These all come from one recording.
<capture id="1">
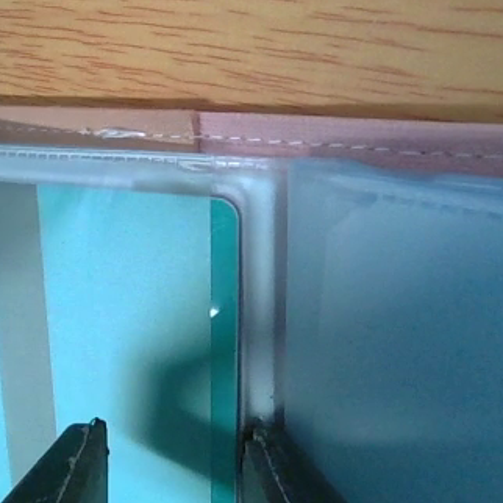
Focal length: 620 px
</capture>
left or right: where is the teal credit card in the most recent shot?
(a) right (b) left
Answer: (b) left
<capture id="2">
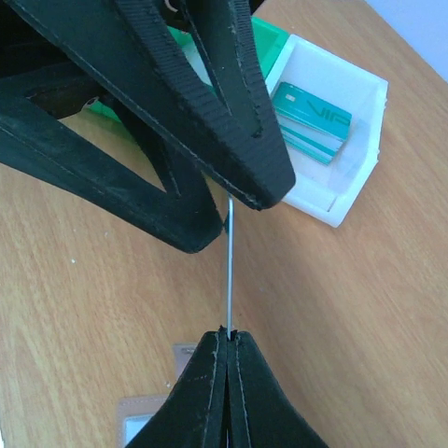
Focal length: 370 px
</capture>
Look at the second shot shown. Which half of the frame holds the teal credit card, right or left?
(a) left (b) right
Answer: (b) right
